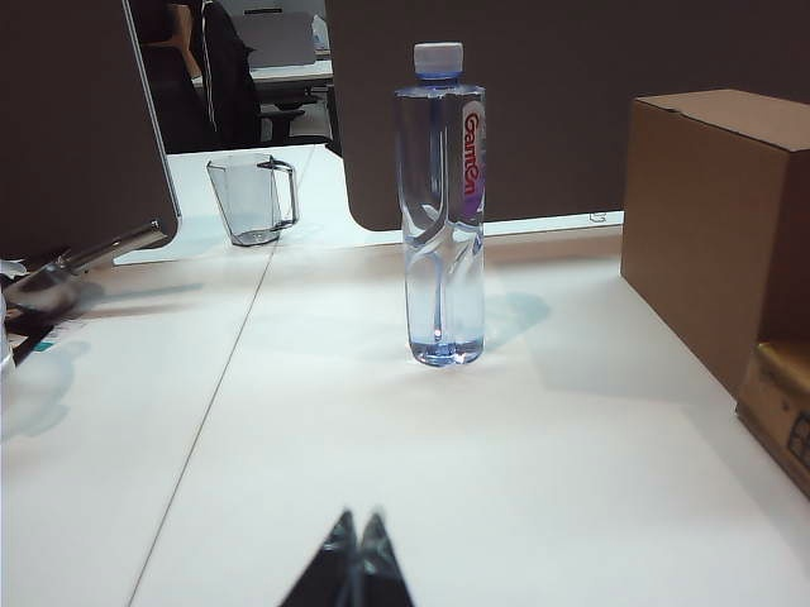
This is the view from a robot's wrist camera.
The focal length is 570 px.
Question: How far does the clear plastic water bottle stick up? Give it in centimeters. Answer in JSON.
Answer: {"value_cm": 22.6}

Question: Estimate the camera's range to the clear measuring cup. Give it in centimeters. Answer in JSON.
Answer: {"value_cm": 70.8}

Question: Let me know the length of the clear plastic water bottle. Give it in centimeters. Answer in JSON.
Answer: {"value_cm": 23.2}

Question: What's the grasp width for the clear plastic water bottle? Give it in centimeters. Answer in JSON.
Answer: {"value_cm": 5.8}

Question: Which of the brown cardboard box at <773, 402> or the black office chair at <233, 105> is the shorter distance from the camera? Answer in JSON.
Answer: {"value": "brown cardboard box"}

